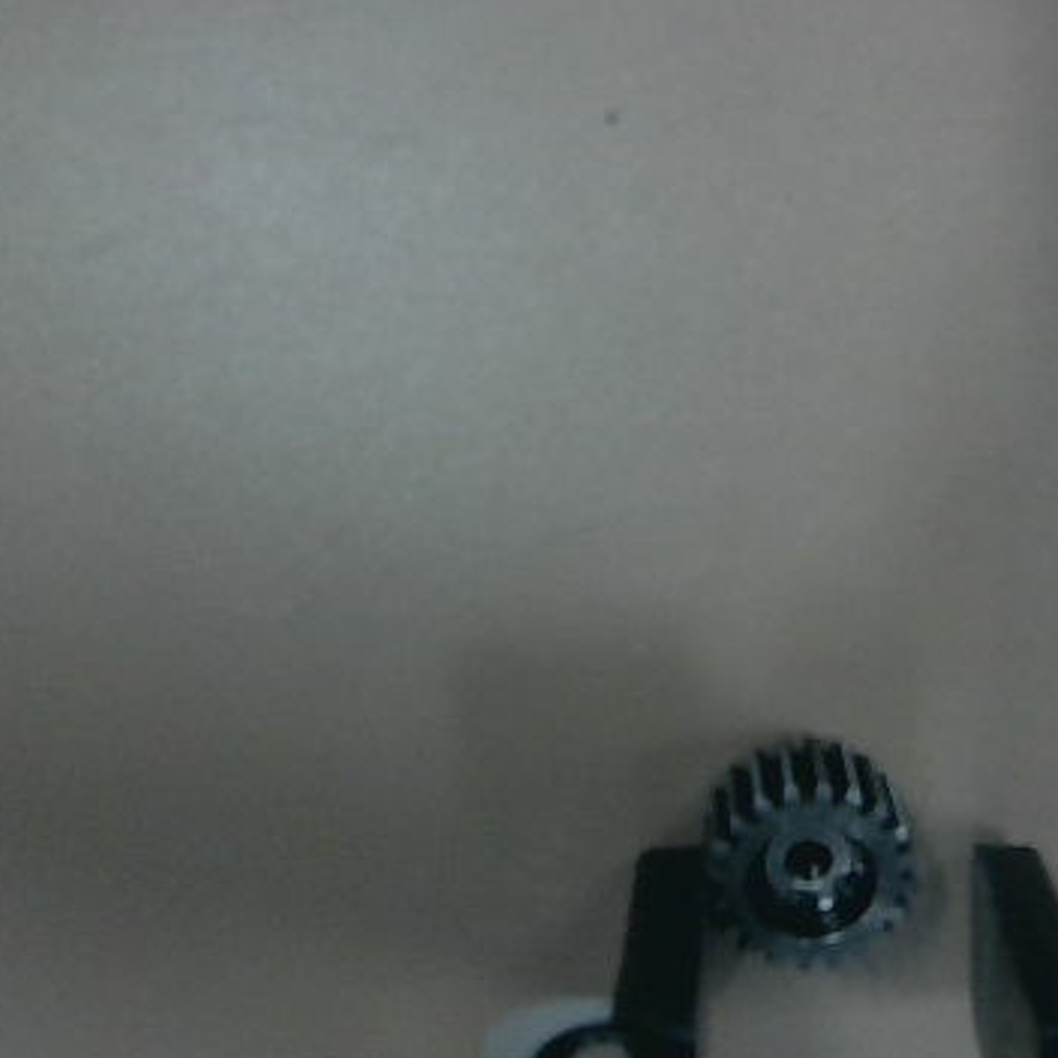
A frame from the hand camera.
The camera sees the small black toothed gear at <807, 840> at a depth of 14.8 cm.
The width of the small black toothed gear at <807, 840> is 2.1 cm.
